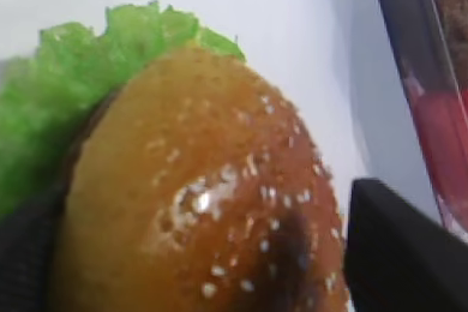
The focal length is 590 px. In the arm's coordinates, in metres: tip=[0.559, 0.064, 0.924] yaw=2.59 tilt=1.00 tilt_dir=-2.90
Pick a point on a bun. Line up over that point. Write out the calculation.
Bun: pixel (205, 258)
Where the gripper would land: (211, 244)
Offset right in the image ≈ -0.018 m
Offset up in the image ≈ -0.003 m
Image right, in the arm's axes = (cos(yaw), sin(yaw)) = (cos(2.59), sin(2.59)) = (-0.852, 0.524)
Image up, in the arm's axes = (-sin(yaw), cos(yaw)) = (-0.524, -0.852)
Move = offset right * image right + offset up * image up = -0.018 * (-0.852, 0.524) + (-0.003) * (-0.524, -0.852) = (0.017, -0.007) m
New position = tip + move = (0.559, 0.064) + (0.017, -0.007) = (0.576, 0.057) m
Length of the move = sqrt(0.017^2 + (-0.007)^2) = 0.018 m
Lined up before moving (within 0.02 m)? 0.018 < 0.02, so yes
